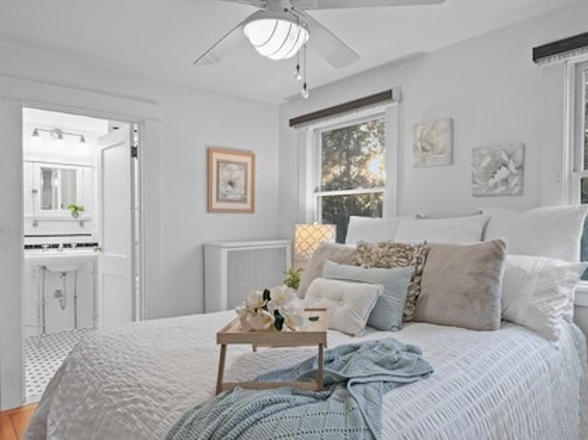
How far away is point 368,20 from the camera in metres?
2.46

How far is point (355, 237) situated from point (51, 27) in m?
2.35

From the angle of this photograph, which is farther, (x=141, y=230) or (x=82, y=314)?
(x=82, y=314)

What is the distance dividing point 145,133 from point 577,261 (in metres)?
3.24

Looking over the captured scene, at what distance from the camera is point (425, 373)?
1.24m

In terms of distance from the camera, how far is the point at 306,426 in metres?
0.93

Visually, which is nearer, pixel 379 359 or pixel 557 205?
pixel 379 359

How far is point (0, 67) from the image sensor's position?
303 centimetres

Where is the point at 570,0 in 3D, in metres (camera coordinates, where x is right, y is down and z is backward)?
(1.50, -1.19, -2.13)

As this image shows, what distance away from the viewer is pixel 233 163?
408 centimetres

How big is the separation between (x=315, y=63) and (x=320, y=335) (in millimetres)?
2540

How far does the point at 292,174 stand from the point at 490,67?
213cm

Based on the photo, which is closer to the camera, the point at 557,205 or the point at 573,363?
the point at 573,363

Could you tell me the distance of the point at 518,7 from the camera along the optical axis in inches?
87.5

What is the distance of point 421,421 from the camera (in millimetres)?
1041

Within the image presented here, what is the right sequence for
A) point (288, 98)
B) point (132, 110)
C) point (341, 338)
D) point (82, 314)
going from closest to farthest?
point (341, 338) < point (132, 110) < point (288, 98) < point (82, 314)

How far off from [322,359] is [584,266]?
152 cm

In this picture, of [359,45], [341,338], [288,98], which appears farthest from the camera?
[288,98]

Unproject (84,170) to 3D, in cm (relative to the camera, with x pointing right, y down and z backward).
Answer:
(-257, -62, -551)

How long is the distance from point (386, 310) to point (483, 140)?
1390 mm

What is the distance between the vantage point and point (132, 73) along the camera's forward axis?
11.6 ft

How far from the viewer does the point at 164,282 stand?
3.70m

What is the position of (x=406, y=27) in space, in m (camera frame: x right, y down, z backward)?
(0.70, -1.18, -2.52)
